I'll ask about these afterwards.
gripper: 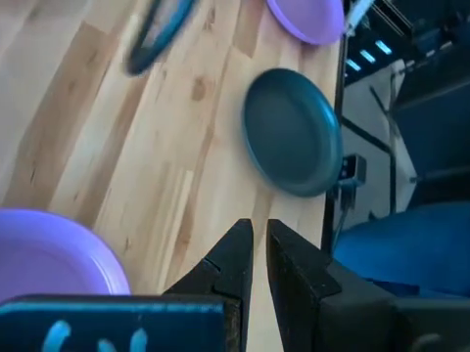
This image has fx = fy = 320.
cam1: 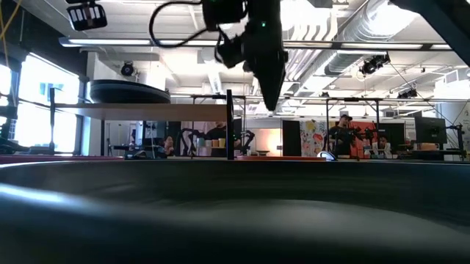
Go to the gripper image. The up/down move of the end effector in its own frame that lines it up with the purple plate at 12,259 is 10.2 cm down.
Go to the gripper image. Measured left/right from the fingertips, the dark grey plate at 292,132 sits 7.9 cm to the right.
